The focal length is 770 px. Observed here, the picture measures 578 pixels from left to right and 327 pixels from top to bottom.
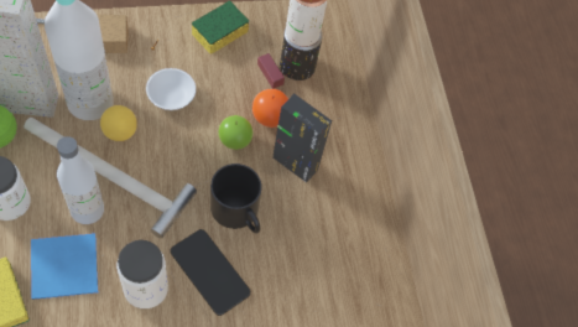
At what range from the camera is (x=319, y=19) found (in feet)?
4.66

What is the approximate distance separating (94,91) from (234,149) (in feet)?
0.90

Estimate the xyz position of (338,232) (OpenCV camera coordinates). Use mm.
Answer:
(92, 128, 1421)

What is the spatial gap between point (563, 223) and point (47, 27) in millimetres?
1888

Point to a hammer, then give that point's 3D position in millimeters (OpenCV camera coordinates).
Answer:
(126, 181), at (-294, 33, 1399)

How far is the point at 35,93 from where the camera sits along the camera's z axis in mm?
1407

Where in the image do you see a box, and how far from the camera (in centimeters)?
[114, 32], 153.7 centimeters

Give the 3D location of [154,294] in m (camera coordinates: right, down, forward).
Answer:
(-0.223, 0.215, 1.260)

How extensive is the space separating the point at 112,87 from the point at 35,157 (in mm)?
206

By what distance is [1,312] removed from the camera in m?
1.26

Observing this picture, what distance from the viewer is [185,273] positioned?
1349 mm

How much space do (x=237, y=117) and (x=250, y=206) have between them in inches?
7.90

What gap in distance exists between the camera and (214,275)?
4.420 ft

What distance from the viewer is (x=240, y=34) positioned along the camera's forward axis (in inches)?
63.10

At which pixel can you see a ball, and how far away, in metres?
(118, 123), 1.413 metres

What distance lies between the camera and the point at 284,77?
154.3cm

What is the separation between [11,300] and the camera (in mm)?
1269
